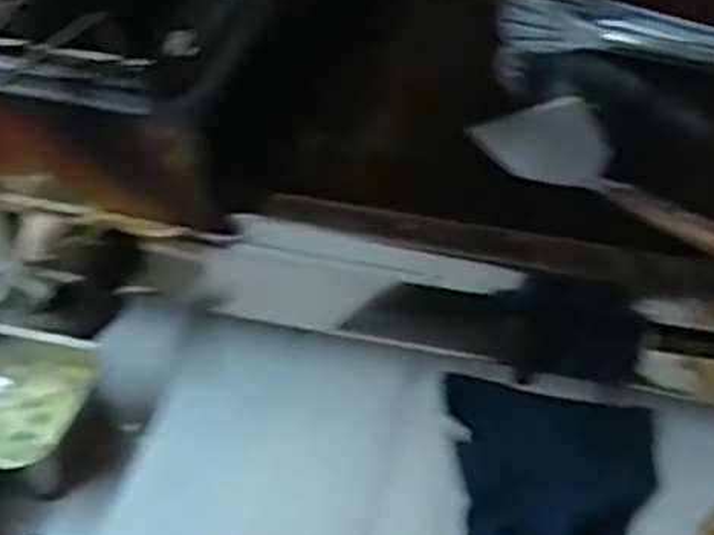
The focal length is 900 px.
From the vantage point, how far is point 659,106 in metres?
0.685

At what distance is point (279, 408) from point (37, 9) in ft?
1.118

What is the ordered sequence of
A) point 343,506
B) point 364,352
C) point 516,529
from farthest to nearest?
point 364,352
point 343,506
point 516,529

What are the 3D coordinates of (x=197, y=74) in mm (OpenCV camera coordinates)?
(-99, -122, 569)

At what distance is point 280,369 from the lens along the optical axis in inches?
27.15

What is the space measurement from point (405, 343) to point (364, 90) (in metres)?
0.246

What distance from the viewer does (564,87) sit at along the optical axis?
2.279 feet

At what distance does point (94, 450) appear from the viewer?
66.3 cm

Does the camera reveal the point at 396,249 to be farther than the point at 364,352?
No

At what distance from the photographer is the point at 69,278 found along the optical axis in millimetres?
721

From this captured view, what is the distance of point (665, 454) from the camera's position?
24.45 inches

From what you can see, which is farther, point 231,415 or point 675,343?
point 231,415

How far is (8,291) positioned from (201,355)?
177 mm

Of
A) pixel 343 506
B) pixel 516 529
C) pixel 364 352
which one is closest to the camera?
pixel 516 529

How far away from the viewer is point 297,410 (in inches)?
26.33

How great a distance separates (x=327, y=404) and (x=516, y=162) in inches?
8.82

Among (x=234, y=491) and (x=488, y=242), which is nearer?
(x=488, y=242)

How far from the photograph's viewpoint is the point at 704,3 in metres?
0.710

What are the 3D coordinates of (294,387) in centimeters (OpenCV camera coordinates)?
(-4.6, 8.9, 68.0)

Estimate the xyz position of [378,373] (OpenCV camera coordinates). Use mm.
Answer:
(17, 80, 680)

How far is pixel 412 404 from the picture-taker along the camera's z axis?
0.663 m

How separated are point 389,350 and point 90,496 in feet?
0.758

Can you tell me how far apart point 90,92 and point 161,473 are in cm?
26.3
